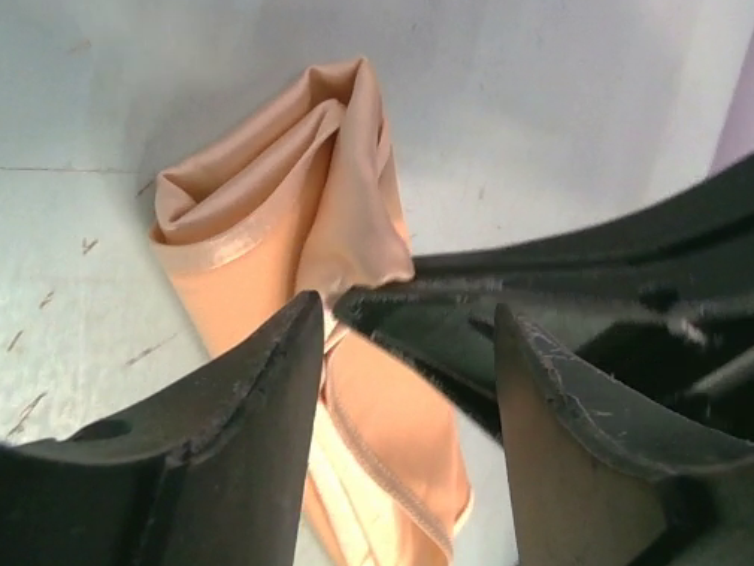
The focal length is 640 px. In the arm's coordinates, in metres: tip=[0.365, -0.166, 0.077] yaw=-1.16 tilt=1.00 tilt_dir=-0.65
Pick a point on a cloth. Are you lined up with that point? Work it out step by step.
Cloth: pixel (278, 203)
Going straight down, the gripper lands at: (281, 265)
Offset right in the image ≈ 0.001 m
Offset up in the image ≈ 0.018 m
Image right, in the arm's axes = (cos(yaw), sin(yaw)) = (cos(-1.16), sin(-1.16)) = (0.399, -0.917)
Image up, in the arm's axes = (-sin(yaw), cos(yaw)) = (0.917, 0.399)
Move = offset right · image right + offset up · image up = 0.001 · (0.399, -0.917) + 0.018 · (0.917, 0.399) = (0.017, 0.006) m
Goal = tip + move = (0.365, -0.166) + (0.017, 0.006) = (0.382, -0.160) m
Distance to move = √(0.017² + 0.006²) = 0.018 m
Lined up (within 0.02 m)? 0.018 < 0.02, so yes
